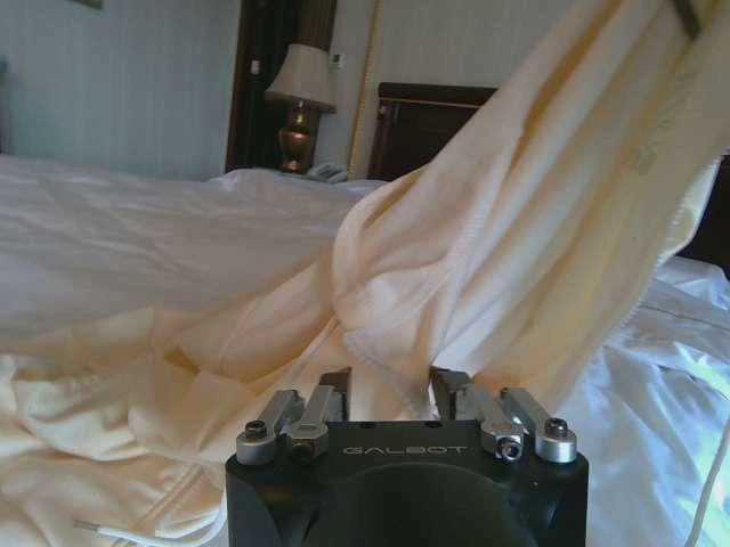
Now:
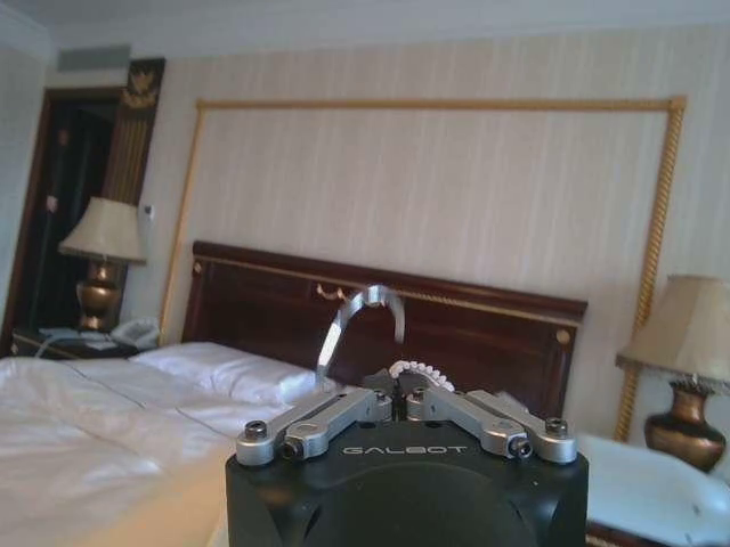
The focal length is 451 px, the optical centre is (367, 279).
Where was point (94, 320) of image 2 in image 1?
[293, 162]
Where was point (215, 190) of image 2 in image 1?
[401, 28]
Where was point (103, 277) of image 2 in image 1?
[300, 122]
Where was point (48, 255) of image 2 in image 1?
[254, 116]
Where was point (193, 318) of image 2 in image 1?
[378, 160]
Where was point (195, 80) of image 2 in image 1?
out of view
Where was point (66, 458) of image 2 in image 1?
[284, 220]
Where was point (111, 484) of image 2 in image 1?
[320, 235]
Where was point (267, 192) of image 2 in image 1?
[456, 21]
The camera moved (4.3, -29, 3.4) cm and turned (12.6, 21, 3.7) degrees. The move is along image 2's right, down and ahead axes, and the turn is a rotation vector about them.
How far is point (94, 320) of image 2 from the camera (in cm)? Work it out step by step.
Match in image 1: (293, 162)
Lens distortion: small
With the camera's turn undone = (293, 162) rotated by (-12.6, -21, -3.7) degrees = (103, 267)
Disparity in y = 267 − 320 = -53 px
Pixels from centre = 267 − 279 = -12 px
Depth = (focal length × move down − pixels from centre × move ahead) / disparity = (451 × (-29) − (-12) × 3.4) / (-53) = (-13079 − (-40.8)) / (-53) = -13038.2 / (-53) = 246.0 cm
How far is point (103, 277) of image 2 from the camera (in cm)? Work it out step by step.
Match in image 1: (300, 122)
Lens distortion: small
With the camera's turn undone = (300, 122) rotated by (-12.6, -21, -3.7) degrees = (113, 225)
Disparity in y = 225 − 277 = -52 px
Pixels from centre = 225 − 279 = -54 px
Depth = (focal length × move down − pixels from centre × move ahead) / disparity = (451 × (-29) − (-54) × 3.4) / (-52) = (-13079 − (-183.6)) / (-52) = -12895.4 / (-52) = 248.0 cm
